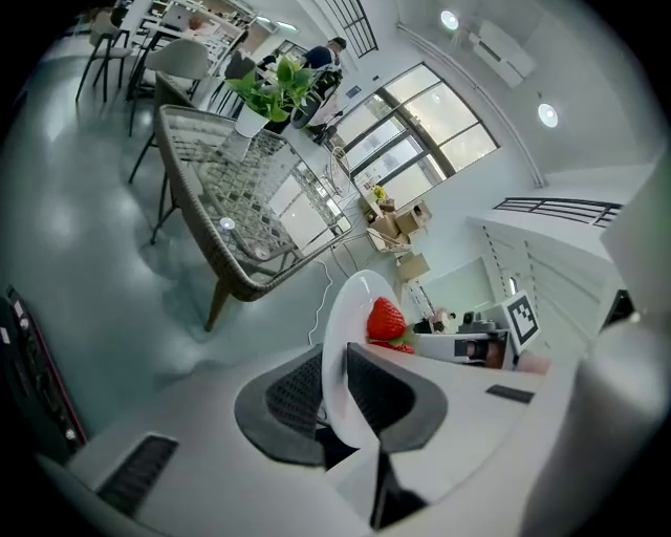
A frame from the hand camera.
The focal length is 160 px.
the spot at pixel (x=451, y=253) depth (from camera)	405.5 cm
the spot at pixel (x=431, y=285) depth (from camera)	458.7 cm
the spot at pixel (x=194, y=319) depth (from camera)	57.7 cm
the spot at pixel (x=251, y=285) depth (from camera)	24.4 cm
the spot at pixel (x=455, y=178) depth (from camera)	337.3 cm
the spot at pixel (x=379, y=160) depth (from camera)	416.7 cm
